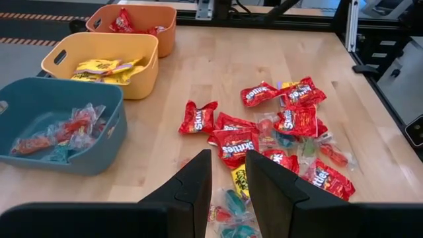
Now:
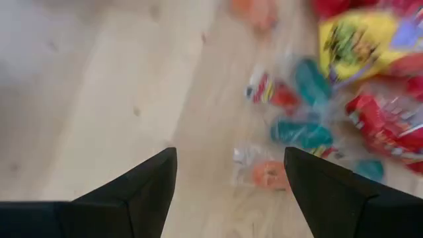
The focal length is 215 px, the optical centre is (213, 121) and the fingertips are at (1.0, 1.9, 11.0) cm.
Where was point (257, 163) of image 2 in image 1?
out of view
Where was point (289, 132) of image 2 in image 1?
[229, 233]
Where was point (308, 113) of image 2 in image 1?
[235, 220]
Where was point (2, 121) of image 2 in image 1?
out of view
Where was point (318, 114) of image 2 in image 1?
[241, 219]
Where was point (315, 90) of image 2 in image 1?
[236, 206]
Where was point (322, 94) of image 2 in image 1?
[239, 207]
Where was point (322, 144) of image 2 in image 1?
[248, 236]
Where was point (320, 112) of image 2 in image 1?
[241, 218]
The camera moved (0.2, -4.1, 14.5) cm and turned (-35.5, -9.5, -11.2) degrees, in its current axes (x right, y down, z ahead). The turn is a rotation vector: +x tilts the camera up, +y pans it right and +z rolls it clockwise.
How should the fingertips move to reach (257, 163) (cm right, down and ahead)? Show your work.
Match in image 1: out of view, so can't triangulate
Depth ≈ 17.1 cm
Right of the camera = (x - centre x) × depth / focal length = (257 - 213) × 17.1 / 215 = 3.5 cm
Down from the camera = (y - centre y) × depth / focal length = (163 - 121) × 17.1 / 215 = 3.3 cm
From the fingertips = (right, down, depth) - fingertips = (3.5, 3.3, 17.1) - (1.0, 1.9, 11.0) = (2.5, 1.4, 6.1) cm
Between the fingers? no
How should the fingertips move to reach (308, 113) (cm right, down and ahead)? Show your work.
Match in image 1: (235, 220)
Lens distortion: small
Without the rotation = (235, 220) rotated by (35.5, 9.5, 11.2) degrees = (264, 87)
Parallax in x = 264 - 308 = -44 px
Pixels from centre = 264 - 213 = 51 px
Depth = (focal length × move right - pixels from centre × move ahead) / parallax = (215 × 0.2 - 51 × 14.5) / (-44) = (43 - 739.5) / (-44) = -696.5 / (-44) = 15.8 cm
Right of the camera = (x - centre x) × depth / focal length = (308 - 213) × 15.8 / 215 = 7.0 cm
Down from the camera = (y - centre y) × depth / focal length = (113 - 121) × 15.8 / 215 = -0.6 cm
From the fingertips = (right, down, depth) - fingertips = (7.0, -0.6, 15.8) - (1.0, 1.9, 11.0) = (6.0, -2.5, 4.8) cm
Between the fingers? no
